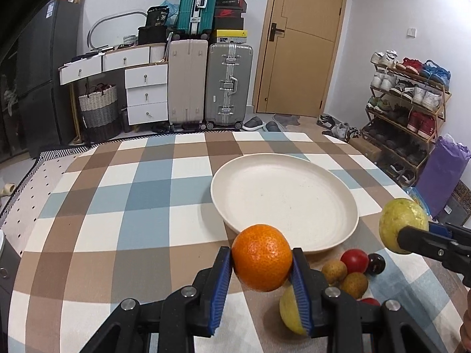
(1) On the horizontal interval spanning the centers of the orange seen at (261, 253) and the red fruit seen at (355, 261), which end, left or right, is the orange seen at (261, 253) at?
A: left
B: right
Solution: A
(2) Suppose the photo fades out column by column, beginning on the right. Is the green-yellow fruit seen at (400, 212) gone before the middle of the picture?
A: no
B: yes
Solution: B
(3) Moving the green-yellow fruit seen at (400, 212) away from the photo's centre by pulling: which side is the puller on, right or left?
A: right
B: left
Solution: A
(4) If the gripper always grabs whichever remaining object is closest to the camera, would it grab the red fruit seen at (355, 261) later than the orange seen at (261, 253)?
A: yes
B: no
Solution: A
